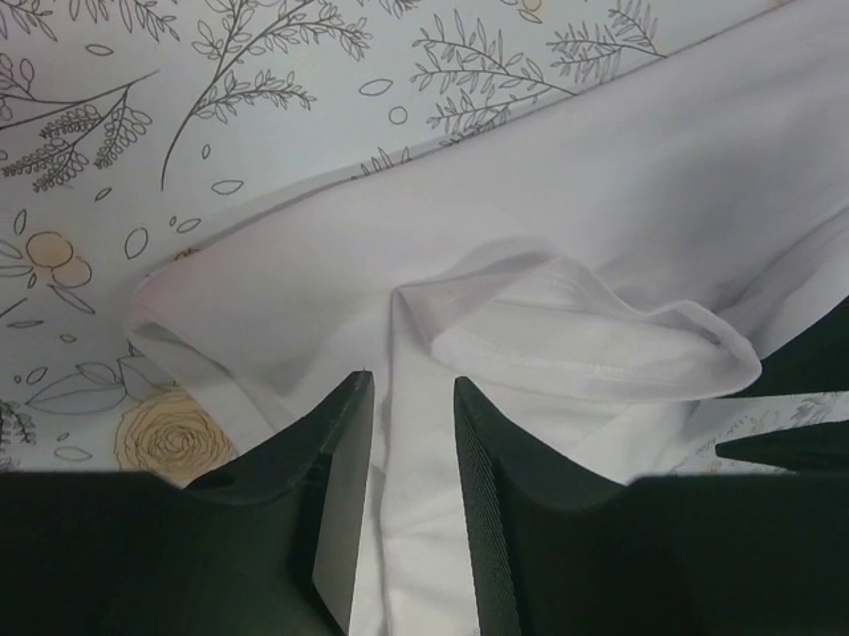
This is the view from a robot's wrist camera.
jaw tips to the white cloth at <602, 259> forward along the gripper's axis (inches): 3.4
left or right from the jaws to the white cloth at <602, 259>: right
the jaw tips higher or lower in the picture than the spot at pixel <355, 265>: lower
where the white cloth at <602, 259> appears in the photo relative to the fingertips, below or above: above
